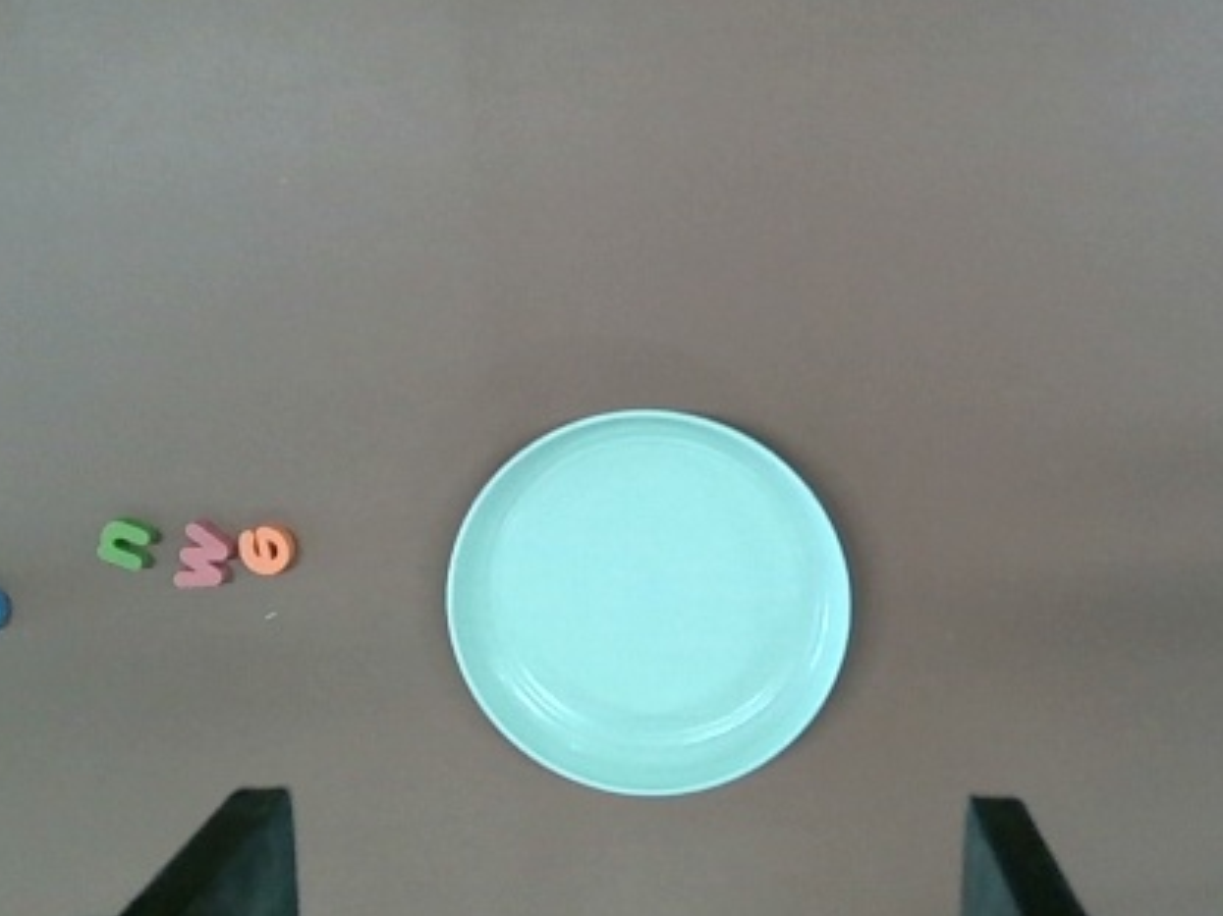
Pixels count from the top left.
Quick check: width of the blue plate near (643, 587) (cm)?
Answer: Looks like 19.8 cm.
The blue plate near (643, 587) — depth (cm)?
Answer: I'd say 57.9 cm.
